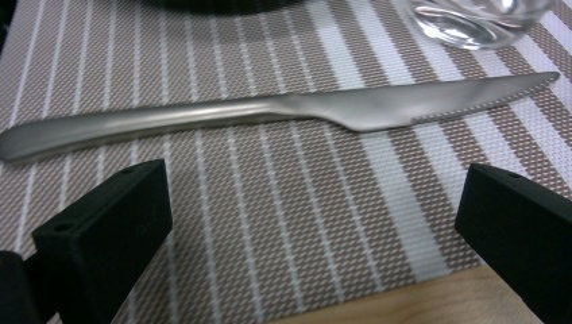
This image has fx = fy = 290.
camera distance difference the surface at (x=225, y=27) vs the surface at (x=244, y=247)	0.051 meters
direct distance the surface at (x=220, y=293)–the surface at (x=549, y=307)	0.084 meters
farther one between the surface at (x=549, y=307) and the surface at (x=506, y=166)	the surface at (x=506, y=166)
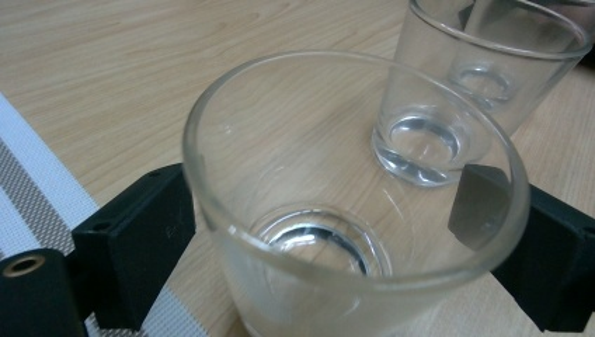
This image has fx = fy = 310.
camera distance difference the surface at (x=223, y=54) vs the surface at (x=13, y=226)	0.116 meters
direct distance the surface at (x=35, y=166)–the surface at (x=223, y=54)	0.153 meters
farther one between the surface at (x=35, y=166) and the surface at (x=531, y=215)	the surface at (x=35, y=166)
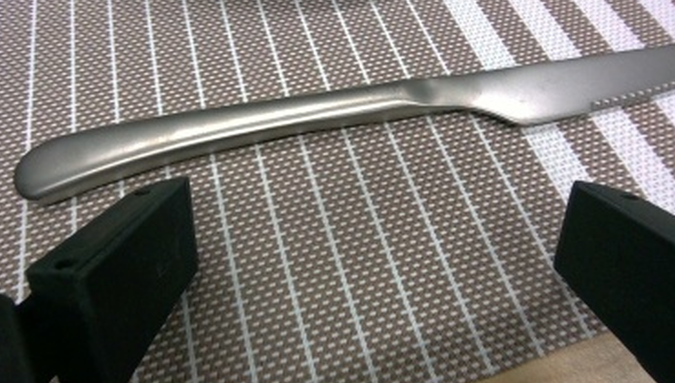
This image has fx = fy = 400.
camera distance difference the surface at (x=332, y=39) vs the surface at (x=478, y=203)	0.025 meters
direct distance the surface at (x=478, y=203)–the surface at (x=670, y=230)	0.046 meters
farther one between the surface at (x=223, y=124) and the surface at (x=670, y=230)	the surface at (x=223, y=124)
